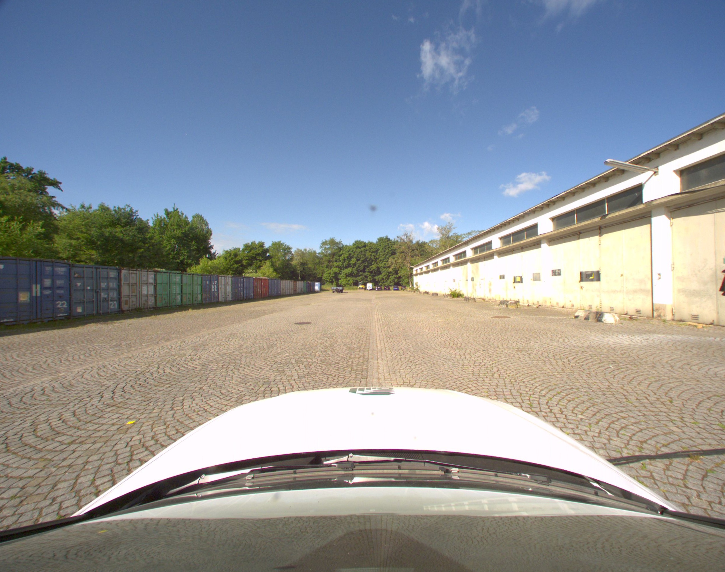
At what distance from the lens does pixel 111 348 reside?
7.00 meters

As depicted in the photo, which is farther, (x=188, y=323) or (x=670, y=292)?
(x=188, y=323)

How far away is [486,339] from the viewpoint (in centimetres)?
699

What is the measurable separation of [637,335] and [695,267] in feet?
13.2

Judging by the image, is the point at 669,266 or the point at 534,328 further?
the point at 669,266

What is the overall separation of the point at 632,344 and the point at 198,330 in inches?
493

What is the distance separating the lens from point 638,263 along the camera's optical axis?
32.6 feet

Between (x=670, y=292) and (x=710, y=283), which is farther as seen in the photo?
(x=670, y=292)

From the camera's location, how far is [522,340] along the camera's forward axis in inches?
265

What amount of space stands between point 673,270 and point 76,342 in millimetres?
18234

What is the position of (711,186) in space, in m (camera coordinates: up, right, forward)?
(2.62, 9.34, 7.37)

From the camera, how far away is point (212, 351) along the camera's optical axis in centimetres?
628

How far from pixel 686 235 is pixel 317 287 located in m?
73.8

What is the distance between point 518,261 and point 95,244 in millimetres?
48513

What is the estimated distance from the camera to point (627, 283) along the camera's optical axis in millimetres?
10377

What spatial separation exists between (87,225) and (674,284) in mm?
60863

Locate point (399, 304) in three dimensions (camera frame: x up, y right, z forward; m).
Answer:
(-1.58, 2.52, 21.79)

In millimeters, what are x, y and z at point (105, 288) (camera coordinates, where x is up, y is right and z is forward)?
(-238, -13642, 14119)

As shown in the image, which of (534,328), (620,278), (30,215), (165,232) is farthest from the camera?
(165,232)

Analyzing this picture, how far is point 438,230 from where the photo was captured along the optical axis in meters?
68.4

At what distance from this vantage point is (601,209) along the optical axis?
11528 millimetres

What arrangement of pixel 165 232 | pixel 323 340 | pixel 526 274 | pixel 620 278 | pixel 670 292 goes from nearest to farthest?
pixel 323 340, pixel 670 292, pixel 620 278, pixel 526 274, pixel 165 232

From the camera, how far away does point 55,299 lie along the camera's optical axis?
11791 millimetres
